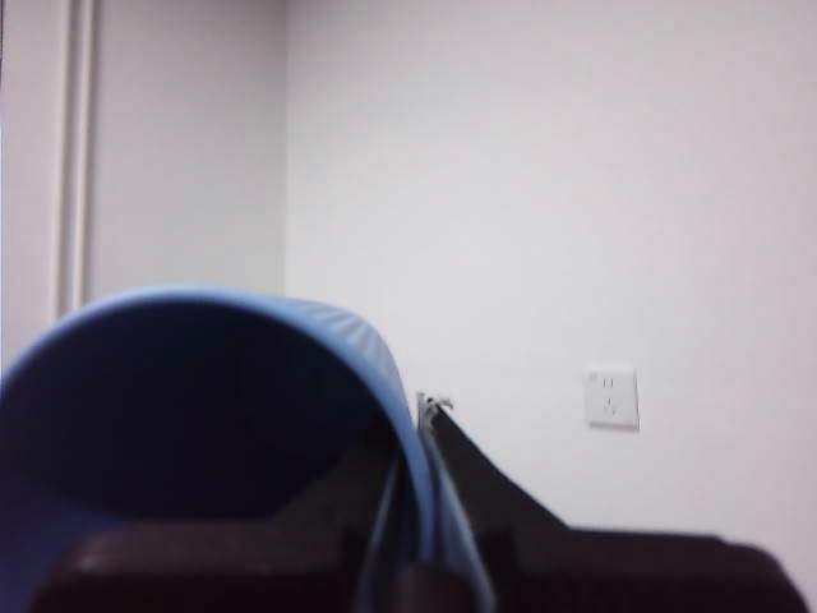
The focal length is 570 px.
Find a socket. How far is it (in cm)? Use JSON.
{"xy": [610, 399], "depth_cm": 96.0}
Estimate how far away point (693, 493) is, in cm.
87.7
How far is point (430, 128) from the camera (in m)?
1.144
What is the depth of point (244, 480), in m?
0.174
